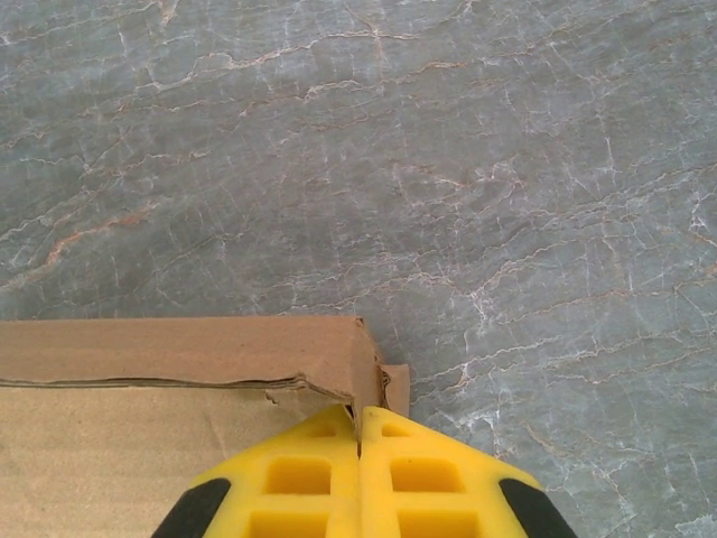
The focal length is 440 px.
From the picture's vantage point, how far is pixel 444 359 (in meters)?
0.269

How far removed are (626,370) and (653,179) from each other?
121 millimetres

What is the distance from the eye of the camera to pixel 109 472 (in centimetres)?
16.1

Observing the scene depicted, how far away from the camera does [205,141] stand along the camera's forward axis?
315mm

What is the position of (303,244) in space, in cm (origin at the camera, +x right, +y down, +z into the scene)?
(-4.0, -1.4, 29.2)

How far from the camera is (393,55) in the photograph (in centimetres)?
31.1

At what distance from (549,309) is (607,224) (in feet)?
0.216

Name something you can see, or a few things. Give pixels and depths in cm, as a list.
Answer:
- paper box (134, 448): 15.8 cm

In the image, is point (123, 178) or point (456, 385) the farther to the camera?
point (123, 178)

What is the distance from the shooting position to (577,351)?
26.1cm

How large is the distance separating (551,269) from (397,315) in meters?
0.100

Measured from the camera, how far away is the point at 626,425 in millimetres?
251

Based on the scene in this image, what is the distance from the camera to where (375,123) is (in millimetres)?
303

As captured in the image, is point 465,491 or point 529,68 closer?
point 465,491

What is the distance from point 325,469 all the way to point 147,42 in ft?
1.221

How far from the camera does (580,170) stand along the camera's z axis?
281mm

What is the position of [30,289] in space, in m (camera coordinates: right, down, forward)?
(-0.237, 0.017, 0.309)

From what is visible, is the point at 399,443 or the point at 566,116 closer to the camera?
the point at 399,443
